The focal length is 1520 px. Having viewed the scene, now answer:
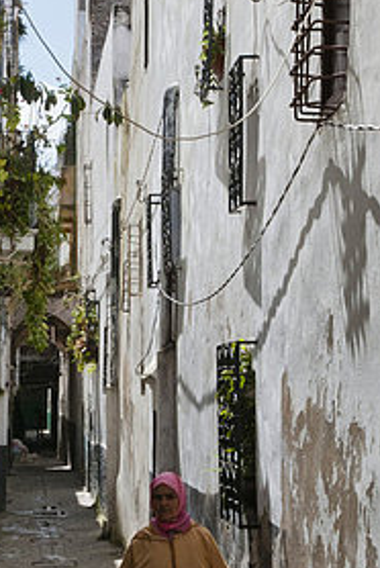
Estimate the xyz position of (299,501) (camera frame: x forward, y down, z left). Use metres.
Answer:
(8.06, 1.15, -0.58)

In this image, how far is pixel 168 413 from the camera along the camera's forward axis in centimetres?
1474

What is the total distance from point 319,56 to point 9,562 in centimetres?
1178

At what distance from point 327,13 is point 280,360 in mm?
2132

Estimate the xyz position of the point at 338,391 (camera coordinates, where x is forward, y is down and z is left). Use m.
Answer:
(7.10, 0.50, -0.69)

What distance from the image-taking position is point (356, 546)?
664cm

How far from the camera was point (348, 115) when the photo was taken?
7.00m

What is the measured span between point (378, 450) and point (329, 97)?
6.62ft

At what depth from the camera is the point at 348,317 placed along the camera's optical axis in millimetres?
6882

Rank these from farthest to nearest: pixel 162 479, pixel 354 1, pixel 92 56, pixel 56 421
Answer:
pixel 56 421 > pixel 92 56 > pixel 162 479 > pixel 354 1

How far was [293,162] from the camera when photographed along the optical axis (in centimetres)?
840

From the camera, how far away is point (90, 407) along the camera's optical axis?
28.6 metres

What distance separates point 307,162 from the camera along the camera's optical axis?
7.93 meters

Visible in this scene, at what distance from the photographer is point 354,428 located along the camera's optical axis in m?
6.74

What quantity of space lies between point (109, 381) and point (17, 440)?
21457mm

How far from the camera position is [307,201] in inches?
312

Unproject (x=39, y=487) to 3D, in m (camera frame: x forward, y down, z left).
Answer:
(32.09, 4.31, 3.19)

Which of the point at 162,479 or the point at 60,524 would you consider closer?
the point at 162,479

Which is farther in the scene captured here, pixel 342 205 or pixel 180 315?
pixel 180 315

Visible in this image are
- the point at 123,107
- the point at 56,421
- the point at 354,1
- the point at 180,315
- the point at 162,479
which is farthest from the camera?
the point at 56,421

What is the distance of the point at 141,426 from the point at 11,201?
24.2ft

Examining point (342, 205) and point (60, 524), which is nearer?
point (342, 205)

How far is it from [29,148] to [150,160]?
6.62m
